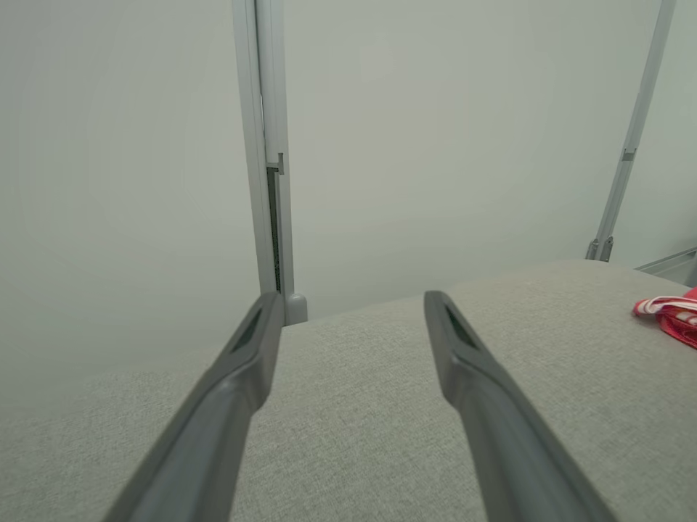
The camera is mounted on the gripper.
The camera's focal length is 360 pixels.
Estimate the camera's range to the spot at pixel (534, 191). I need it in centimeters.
Looks like 88.0 centimeters.
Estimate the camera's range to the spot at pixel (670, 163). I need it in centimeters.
Looks like 108.2 centimeters.
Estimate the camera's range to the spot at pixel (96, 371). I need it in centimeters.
Looks like 58.7 centimeters.
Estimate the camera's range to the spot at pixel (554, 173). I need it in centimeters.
Looks like 89.0 centimeters.
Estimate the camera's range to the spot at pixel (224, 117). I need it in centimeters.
Looks like 54.3 centimeters.
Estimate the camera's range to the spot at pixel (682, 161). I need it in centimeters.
Looks like 110.8 centimeters.
